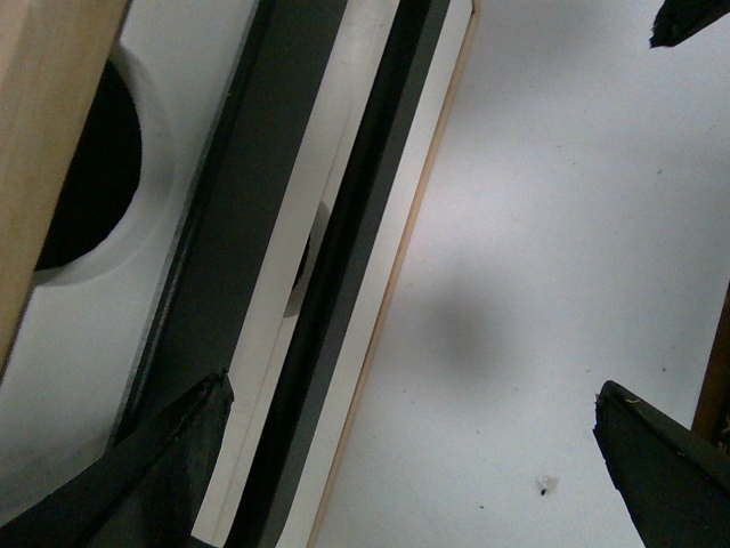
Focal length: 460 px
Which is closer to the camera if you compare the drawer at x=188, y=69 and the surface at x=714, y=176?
The drawer at x=188, y=69.
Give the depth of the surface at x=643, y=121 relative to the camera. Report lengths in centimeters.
23.3cm.
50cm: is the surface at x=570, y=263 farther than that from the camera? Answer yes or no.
No.
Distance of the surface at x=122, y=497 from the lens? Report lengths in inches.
2.6in.
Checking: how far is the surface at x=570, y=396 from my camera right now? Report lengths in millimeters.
228mm.
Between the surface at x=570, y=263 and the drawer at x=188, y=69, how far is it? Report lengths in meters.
0.208m.
